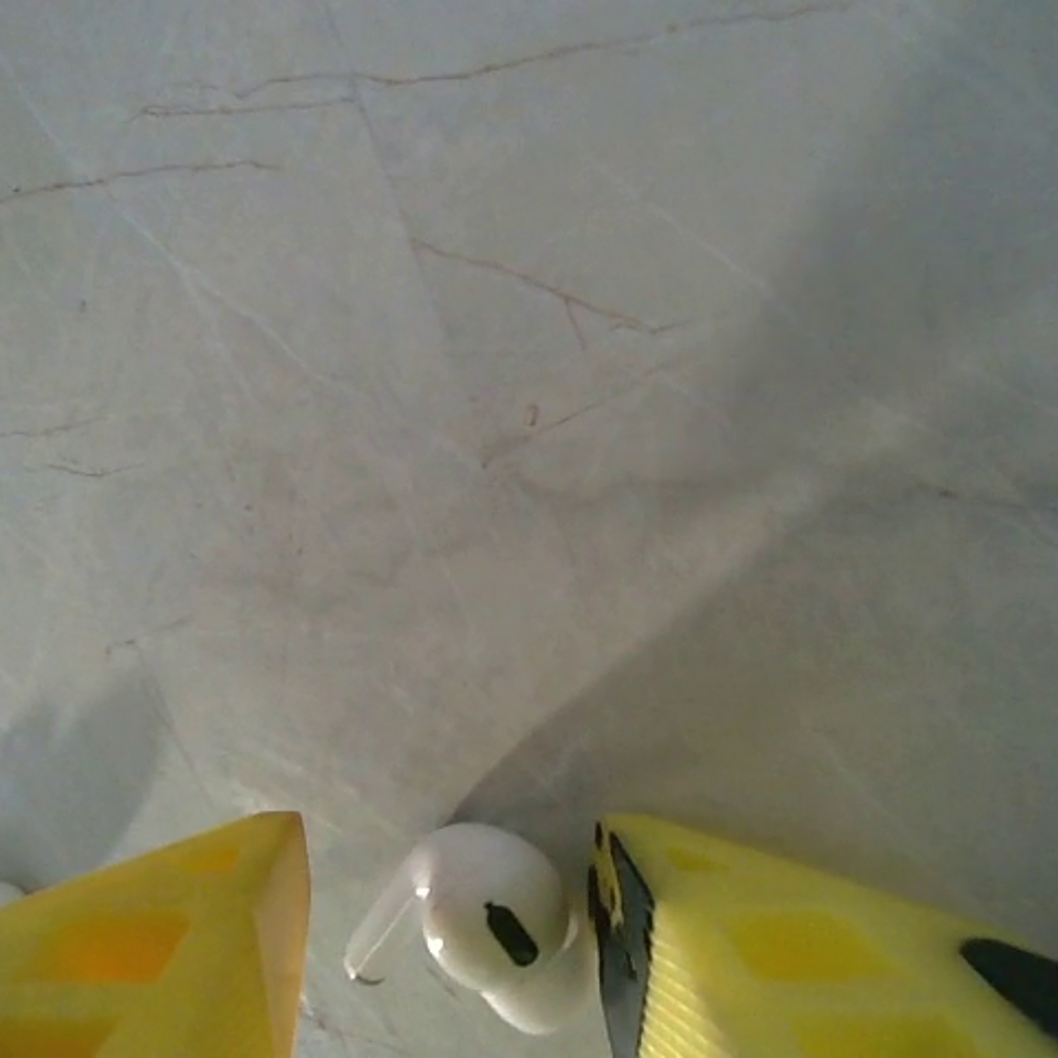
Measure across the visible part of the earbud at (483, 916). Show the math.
Actual size ~ 1.6 cm
Endpoints: (463, 983), (509, 833)
Size in the image = sqrt((509 - 463)**2 + (983 - 833)**2) = 157 px
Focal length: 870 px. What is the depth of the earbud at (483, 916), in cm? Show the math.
Distance = focal length * actual size / size in the image = 870 * 1.6 / 157 = 8.9 cm
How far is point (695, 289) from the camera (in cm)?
7.7
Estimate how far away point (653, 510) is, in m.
0.083
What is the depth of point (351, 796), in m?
0.107
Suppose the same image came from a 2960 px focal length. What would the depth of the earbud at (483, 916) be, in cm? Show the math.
Distance = focal length * actual size / size in the image = 2960 * 1.6 / 157 = 30.2 cm
